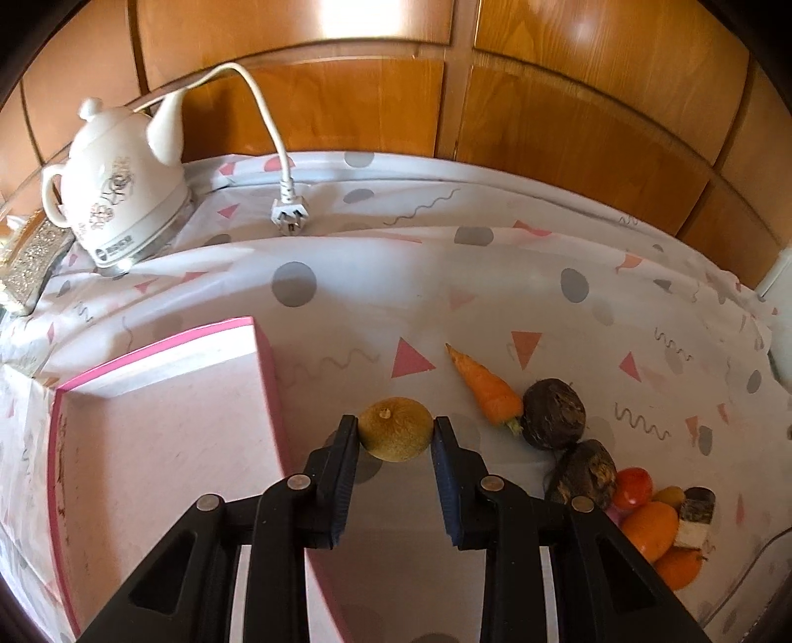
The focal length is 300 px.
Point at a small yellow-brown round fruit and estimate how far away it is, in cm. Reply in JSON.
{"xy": [395, 428], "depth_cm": 10.6}
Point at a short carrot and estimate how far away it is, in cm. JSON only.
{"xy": [488, 386], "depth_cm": 16.4}
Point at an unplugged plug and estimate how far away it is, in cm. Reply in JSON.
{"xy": [290, 215], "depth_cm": 23.3}
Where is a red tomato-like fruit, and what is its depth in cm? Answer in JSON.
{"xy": [634, 487], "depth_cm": 12.2}
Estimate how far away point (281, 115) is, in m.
0.251
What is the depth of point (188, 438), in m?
0.141
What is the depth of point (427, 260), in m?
0.209
